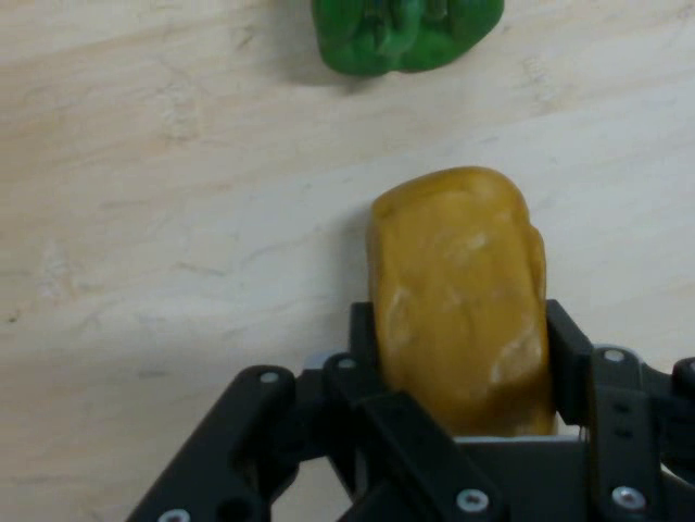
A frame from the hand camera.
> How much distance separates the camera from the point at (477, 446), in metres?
0.119
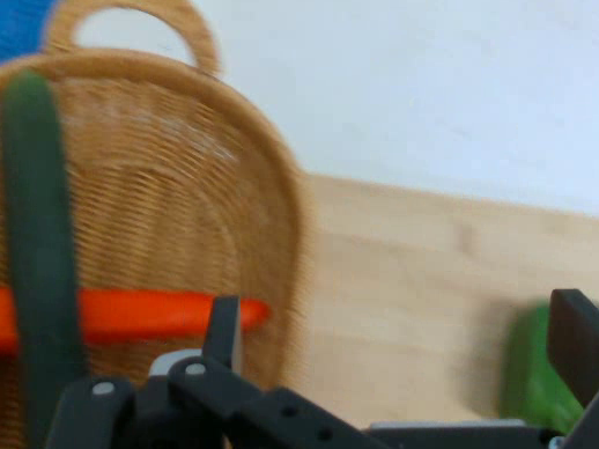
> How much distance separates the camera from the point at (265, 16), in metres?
0.563
